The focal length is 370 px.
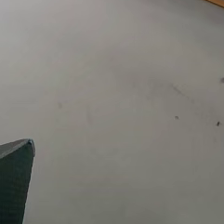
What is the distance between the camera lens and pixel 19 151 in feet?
0.30

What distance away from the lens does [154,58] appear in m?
0.23

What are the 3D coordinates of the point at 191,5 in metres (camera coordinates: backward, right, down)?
(-0.282, 0.061, -0.082)

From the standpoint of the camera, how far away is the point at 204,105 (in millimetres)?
208

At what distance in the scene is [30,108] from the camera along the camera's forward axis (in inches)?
7.28

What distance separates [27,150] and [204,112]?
0.427 feet

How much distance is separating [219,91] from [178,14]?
80mm

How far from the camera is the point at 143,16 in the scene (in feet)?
0.85

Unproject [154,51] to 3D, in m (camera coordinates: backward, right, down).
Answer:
(-0.233, 0.027, -0.038)

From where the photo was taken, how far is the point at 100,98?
0.20 meters

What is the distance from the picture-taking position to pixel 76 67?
21.0 cm

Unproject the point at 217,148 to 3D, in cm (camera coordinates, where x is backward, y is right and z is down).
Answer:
(-18.6, 5.4, 1.9)

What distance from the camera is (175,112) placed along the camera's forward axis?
0.20 metres

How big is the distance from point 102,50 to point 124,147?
7.2 cm

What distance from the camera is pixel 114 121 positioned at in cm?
18.8
